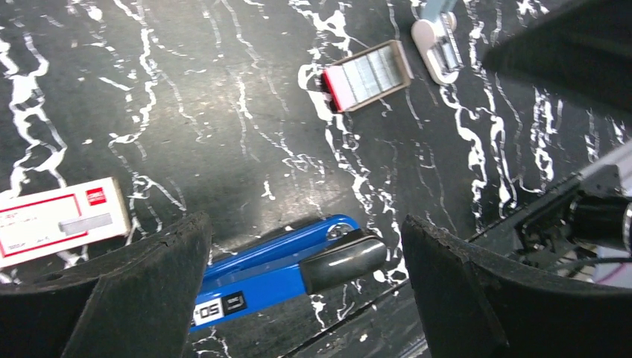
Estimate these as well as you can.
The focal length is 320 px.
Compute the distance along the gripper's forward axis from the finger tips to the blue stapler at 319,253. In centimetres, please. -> approximately 2.0 cm
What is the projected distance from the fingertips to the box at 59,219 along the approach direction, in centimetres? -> approximately 2.2 cm
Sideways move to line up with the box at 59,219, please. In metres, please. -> left 0.146 m
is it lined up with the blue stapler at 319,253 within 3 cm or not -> nope
